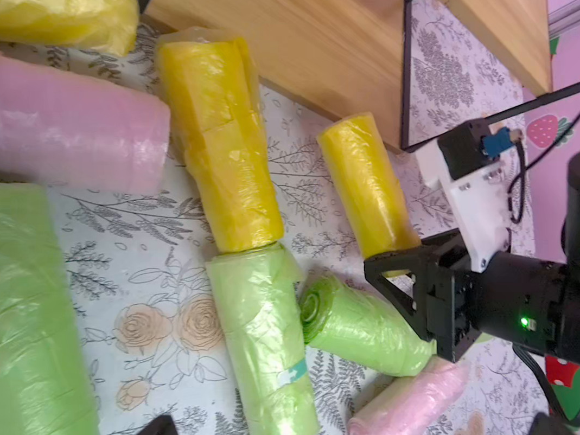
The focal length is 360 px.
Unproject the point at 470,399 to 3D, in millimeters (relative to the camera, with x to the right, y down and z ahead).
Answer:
(230, 218, 426)

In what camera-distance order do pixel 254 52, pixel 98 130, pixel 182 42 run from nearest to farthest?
pixel 98 130
pixel 182 42
pixel 254 52

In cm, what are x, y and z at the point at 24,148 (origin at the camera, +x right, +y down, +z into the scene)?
(-12.7, -3.2, 21.0)

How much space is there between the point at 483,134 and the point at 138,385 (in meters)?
0.271

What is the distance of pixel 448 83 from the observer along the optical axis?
1.602 ft

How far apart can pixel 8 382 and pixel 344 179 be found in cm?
22.2

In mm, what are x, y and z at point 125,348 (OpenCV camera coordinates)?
(-100, 78, 255)

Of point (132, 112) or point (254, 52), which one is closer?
point (132, 112)

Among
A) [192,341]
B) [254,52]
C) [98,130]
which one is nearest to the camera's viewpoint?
[98,130]

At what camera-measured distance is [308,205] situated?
34.0cm

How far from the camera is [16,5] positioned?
0.220m

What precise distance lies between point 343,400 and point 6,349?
0.804ft

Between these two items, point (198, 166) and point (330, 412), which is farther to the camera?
point (330, 412)

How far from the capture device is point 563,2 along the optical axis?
24.02 inches

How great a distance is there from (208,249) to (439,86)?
14.80 inches

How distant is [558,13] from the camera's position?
24.45 inches

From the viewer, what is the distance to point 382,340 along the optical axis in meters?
0.301

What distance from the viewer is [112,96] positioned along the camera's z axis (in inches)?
8.99

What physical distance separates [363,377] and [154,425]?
0.296 m

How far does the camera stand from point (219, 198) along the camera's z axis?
0.260 meters

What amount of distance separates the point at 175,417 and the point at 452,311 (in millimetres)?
196

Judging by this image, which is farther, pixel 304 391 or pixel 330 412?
pixel 330 412

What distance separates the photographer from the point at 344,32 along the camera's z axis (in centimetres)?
37.8
